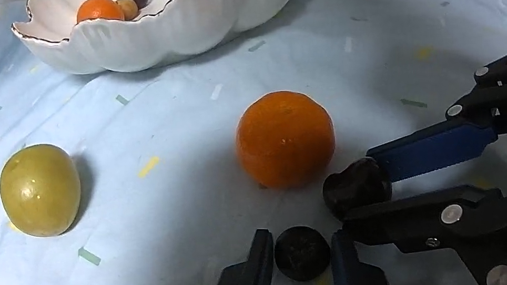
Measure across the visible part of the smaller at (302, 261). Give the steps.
Real span ≈ 2.2 cm
Endpoints: (302, 226), (302, 282)
Span in pixels = 282 − 226 = 56 px
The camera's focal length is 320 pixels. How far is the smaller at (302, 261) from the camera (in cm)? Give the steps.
Depth = focal length × real span / span in pixels = 320 × 2.2 / 56 = 12.6 cm
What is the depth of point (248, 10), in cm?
18.4
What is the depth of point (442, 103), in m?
0.178
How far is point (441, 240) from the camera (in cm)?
9.0
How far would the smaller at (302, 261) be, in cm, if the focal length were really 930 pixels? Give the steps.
Depth = focal length × real span / span in pixels = 930 × 2.2 / 56 = 36.5 cm
